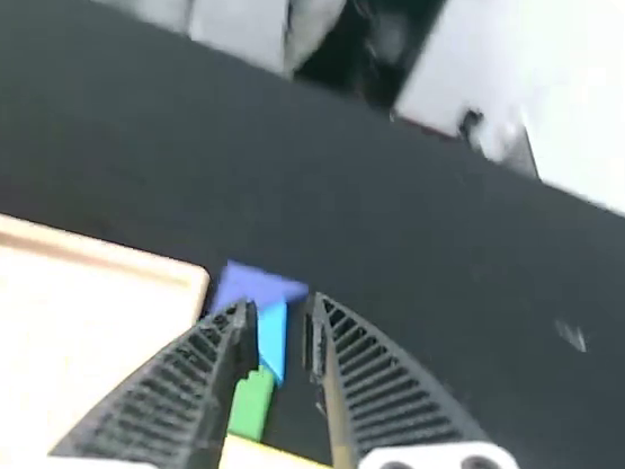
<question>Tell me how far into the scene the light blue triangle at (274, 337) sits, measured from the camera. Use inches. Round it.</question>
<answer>10 in</answer>
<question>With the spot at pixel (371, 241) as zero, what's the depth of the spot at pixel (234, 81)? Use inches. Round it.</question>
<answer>3 in</answer>
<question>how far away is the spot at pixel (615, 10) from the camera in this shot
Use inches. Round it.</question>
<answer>49 in</answer>
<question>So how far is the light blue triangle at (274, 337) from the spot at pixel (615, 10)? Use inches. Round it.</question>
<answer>54 in</answer>
